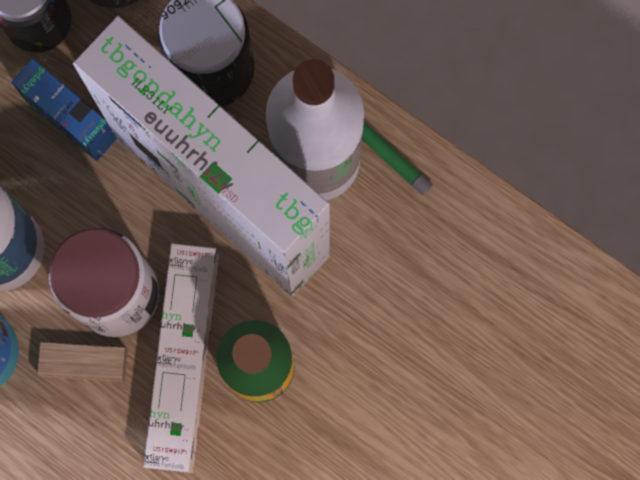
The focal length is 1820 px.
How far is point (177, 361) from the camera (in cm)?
151.5
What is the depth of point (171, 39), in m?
1.463
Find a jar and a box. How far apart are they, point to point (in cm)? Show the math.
Jar: pixel (209, 46), depth ≈ 146.2 cm
Box: pixel (181, 358), depth ≈ 151.6 cm
Offset in the image plane ≈ 25.6 cm
Depth offset = 151.6 − 146.2 = 5.4 cm
Distance = √(offset in the image plane² + depth offset²) = √(25.6² + 5.4²) = 26.2 cm
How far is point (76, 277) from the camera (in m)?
1.419
